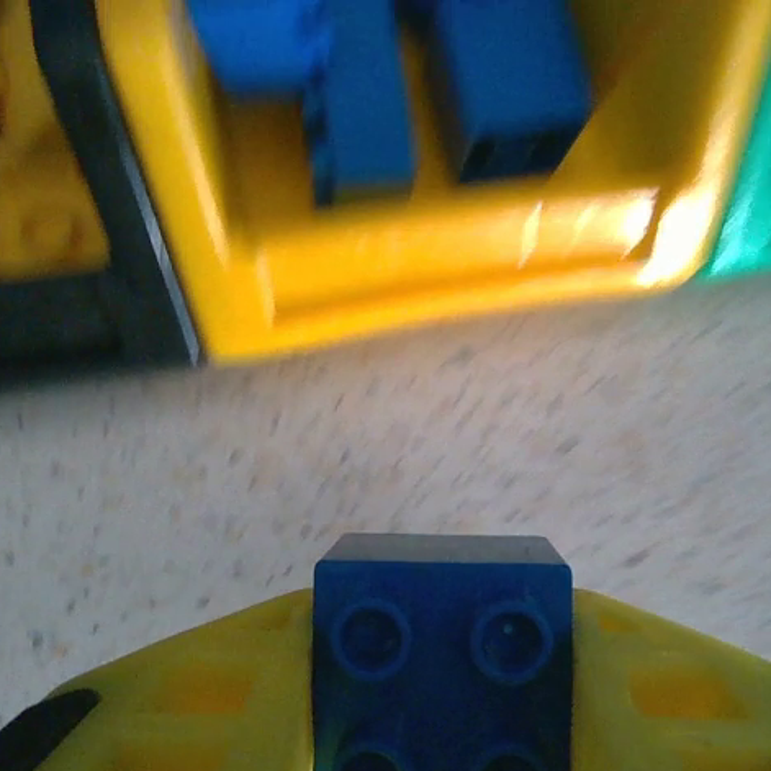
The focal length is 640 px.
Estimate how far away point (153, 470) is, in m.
0.164
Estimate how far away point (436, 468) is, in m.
0.174
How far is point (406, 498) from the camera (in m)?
0.172
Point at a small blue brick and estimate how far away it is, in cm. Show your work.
Position in the image: (356, 107)
Endpoints: (303, 105), (405, 90)
Size in pixels = √((405 − 303)² + (105 − 90)²) = 103 px
Actual size ≈ 2.4 cm
Depth = focal length × actual size / size in pixels = 640 × 2.4 / 103 = 14.9 cm
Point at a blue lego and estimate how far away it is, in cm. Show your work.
Position in the image: (442, 686)
Endpoints: (313, 660), (572, 660)
Size in pixels = 572 − 313 = 259 px
Actual size ≈ 2.9 cm
Depth = focal length × actual size / size in pixels = 640 × 2.9 / 259 = 7.2 cm
